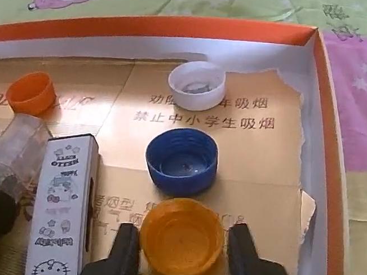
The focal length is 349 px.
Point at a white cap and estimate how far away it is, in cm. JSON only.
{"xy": [196, 85], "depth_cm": 18.3}
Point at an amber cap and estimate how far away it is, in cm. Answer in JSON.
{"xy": [182, 237], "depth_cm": 12.4}
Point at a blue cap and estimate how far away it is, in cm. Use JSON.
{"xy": [182, 161], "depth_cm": 15.4}
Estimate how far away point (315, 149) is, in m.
0.147
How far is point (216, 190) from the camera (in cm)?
14.7
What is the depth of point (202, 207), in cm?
12.5
